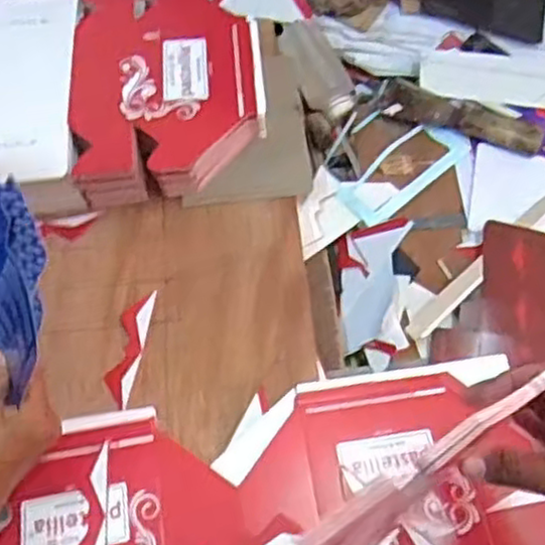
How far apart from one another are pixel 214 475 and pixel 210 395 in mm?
76

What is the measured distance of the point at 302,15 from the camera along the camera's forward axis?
924 mm

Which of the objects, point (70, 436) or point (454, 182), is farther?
point (454, 182)

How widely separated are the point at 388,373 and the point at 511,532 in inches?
6.85

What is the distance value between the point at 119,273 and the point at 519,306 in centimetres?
41.1

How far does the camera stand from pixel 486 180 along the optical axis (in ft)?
2.701

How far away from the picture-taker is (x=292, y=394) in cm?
68.7

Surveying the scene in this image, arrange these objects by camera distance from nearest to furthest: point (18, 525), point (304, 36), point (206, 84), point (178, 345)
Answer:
point (18, 525)
point (178, 345)
point (206, 84)
point (304, 36)

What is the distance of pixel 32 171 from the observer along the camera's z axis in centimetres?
72.3

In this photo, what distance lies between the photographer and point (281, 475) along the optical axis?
65.2cm

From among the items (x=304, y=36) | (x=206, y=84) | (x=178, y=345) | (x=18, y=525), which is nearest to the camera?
(x=18, y=525)

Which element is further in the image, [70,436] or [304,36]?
[304,36]

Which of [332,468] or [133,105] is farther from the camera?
[133,105]

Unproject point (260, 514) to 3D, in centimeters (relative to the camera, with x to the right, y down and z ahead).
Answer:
(-1.0, 20.5, 63.4)

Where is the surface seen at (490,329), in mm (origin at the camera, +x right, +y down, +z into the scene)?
(219, 57, 730)

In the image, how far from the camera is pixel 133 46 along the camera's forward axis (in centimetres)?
81.8

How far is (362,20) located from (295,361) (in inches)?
20.11

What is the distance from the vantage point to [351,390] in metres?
0.694

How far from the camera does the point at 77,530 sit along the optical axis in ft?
2.062

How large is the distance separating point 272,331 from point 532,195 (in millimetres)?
344

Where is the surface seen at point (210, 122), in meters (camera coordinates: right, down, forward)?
(-0.066, -0.159, 0.768)

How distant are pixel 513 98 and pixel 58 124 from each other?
547mm

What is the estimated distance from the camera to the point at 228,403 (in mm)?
689
